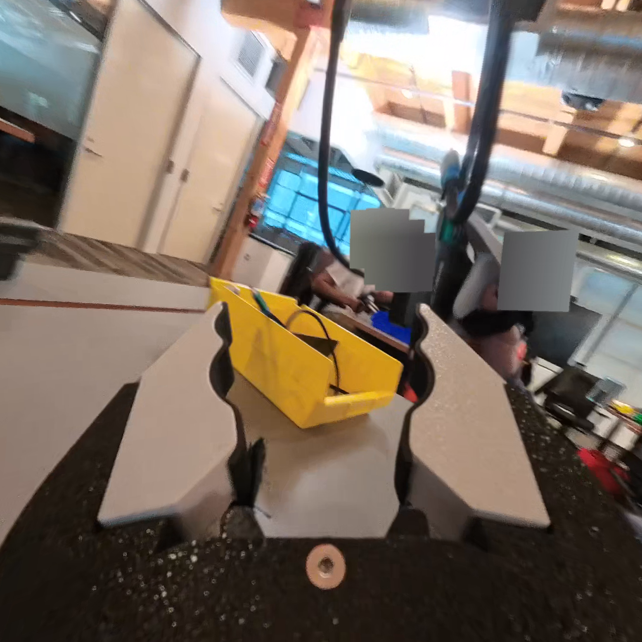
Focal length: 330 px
Of the two, the surface at (338, 143) and the surface at (565, 40), which is closest to the camera?
A: the surface at (565, 40)
B: the surface at (338, 143)
Answer: A
The surface at (165, 154) from the surface at (174, 82), distance?
A: 0.40 m
B: 0.75 m
Answer: B
In this picture, how far from the camera is the surface at (180, 364)?
A: 0.09 m
B: 0.03 m
C: 0.17 m
D: 0.05 m
Answer: A
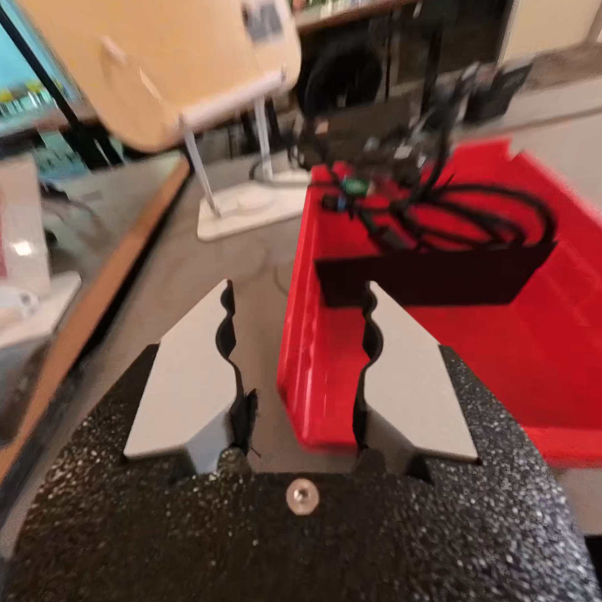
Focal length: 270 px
Of the two, the surface at (313, 204) and the surface at (276, 33), which is closest to the camera?
A: the surface at (313, 204)
B: the surface at (276, 33)
Answer: A
The surface at (537, 8) from the surface at (51, 205), distance?
A: 4.73 m
B: 8.72 m
Answer: A
In this picture, how far from the camera is the surface at (552, 588)?
A: 0.08 m
B: 0.01 m
C: 0.02 m
D: 0.04 m
Answer: D
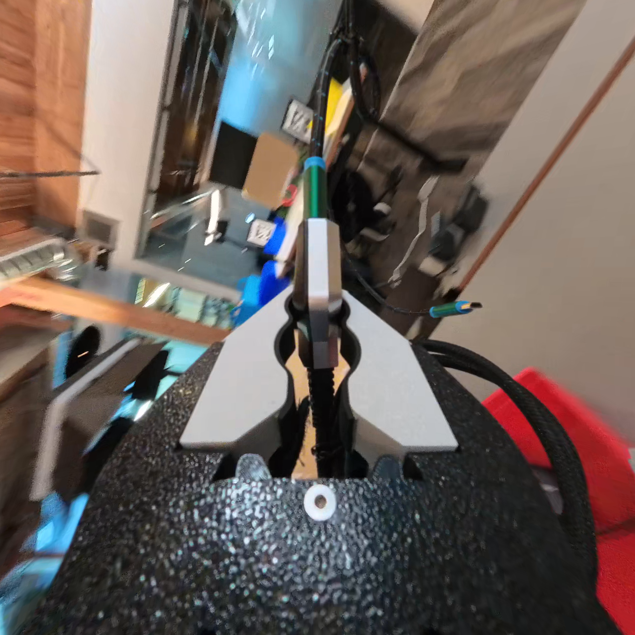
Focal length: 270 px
Of the two, the surface at (335, 175) and the surface at (33, 536), which is closest to the camera?
A: the surface at (335, 175)
B: the surface at (33, 536)
Answer: A
The surface at (484, 232) from the surface at (186, 267), distance?
A: 6.68 m
B: 2.47 m
C: 4.07 m
Answer: C
In this picture, how far from the camera is the surface at (633, 302)?
A: 0.34 m
B: 0.23 m
C: 0.74 m
D: 0.50 m
Answer: A
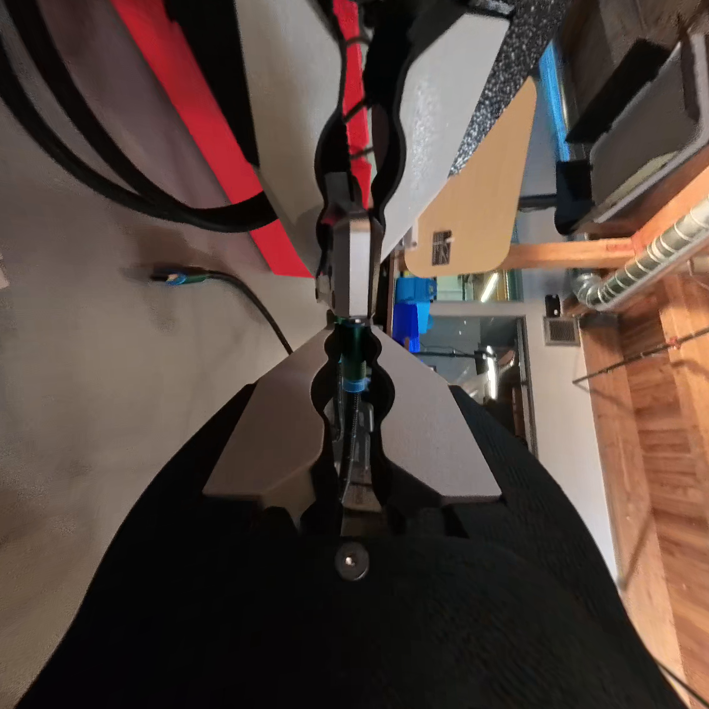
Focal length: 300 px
Of the two, the surface at (584, 164) and the surface at (274, 463), which is closest to the camera?
A: the surface at (274, 463)
B: the surface at (584, 164)
Answer: A
The surface at (684, 4) from the surface at (40, 456), distance?
A: 10.10 m
B: 2.97 m
C: 5.48 m
Answer: C
In this picture, how far from the camera is the surface at (290, 415)?
A: 0.15 m
B: 0.08 m
Answer: B
